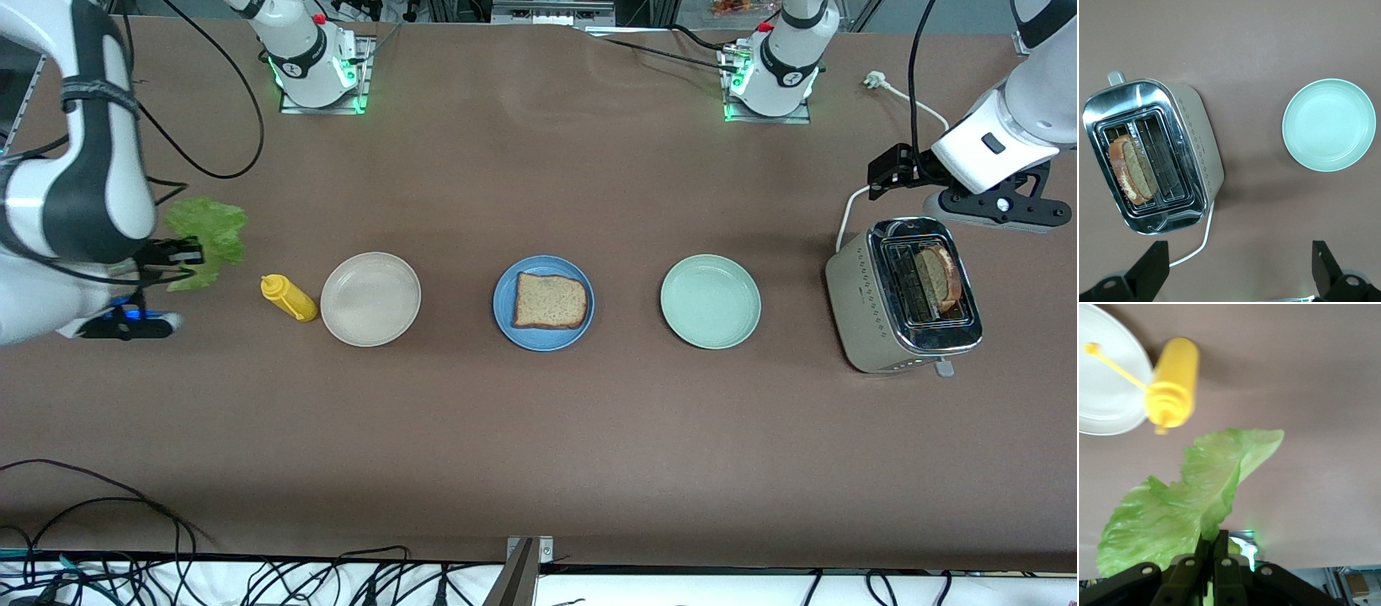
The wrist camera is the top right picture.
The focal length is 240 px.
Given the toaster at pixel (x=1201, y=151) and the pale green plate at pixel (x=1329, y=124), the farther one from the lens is the pale green plate.
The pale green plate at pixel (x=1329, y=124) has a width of 20.1 centimeters.
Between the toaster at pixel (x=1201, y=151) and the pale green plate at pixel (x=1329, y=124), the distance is 28.7 centimeters.
